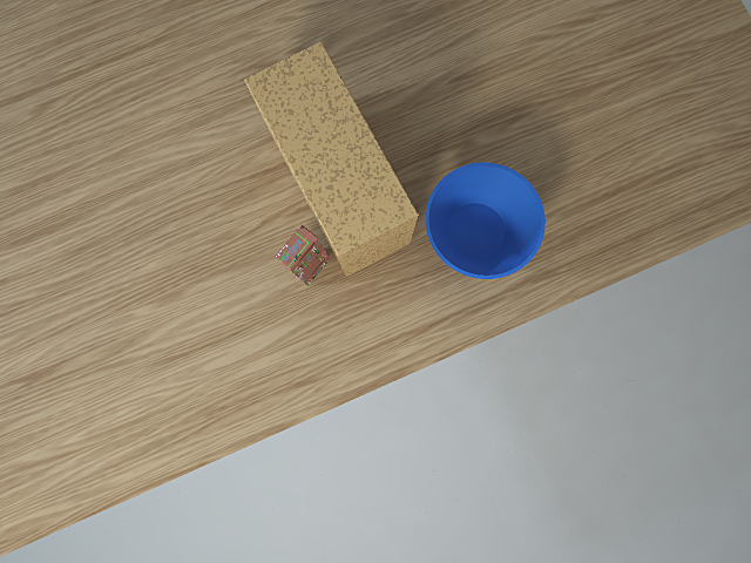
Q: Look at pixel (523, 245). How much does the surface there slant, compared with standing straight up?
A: 27 degrees
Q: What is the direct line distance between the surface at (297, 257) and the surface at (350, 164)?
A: 77 mm
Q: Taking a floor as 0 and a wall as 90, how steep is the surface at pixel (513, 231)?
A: 61 degrees
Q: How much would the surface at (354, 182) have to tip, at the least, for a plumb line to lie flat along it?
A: 90 degrees
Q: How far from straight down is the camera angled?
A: 8 degrees
